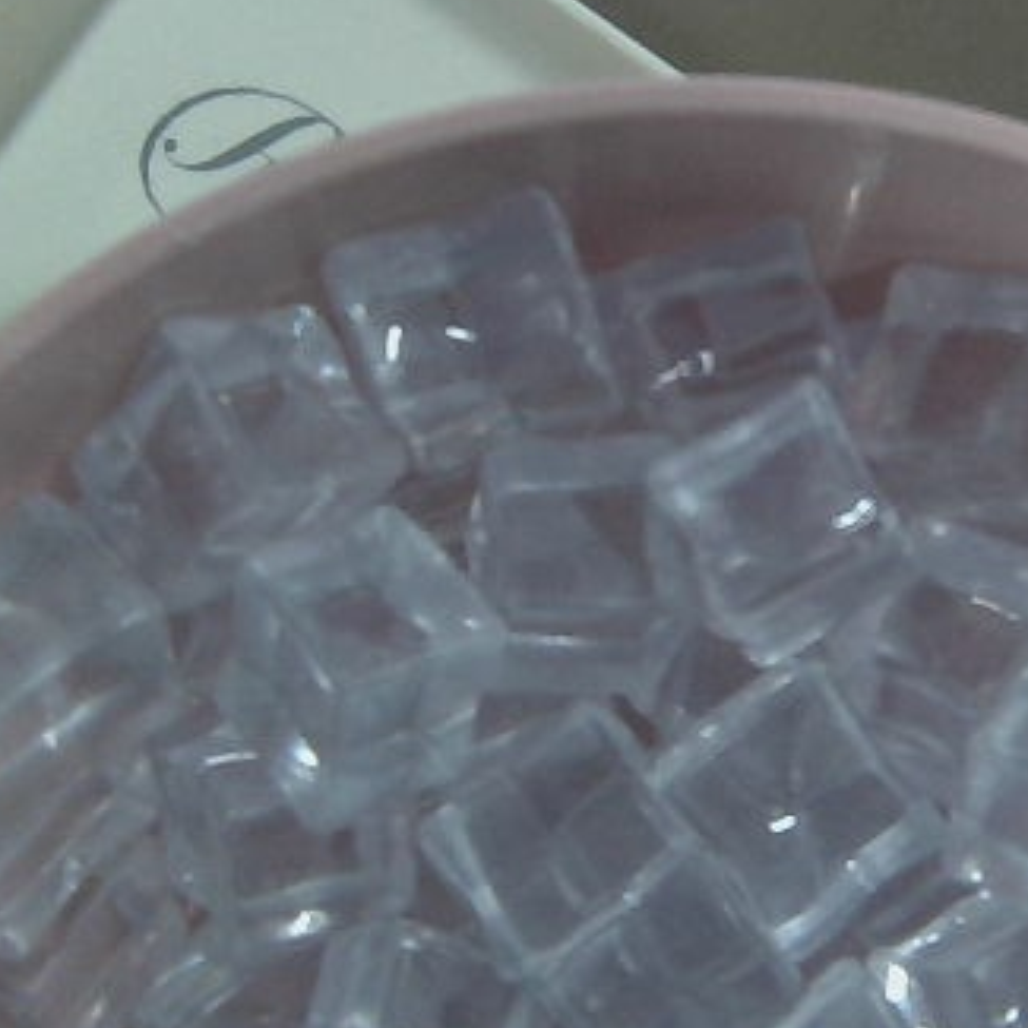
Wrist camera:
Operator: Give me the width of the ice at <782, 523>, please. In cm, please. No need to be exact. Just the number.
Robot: 2
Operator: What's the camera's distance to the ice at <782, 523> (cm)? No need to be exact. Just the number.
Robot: 16
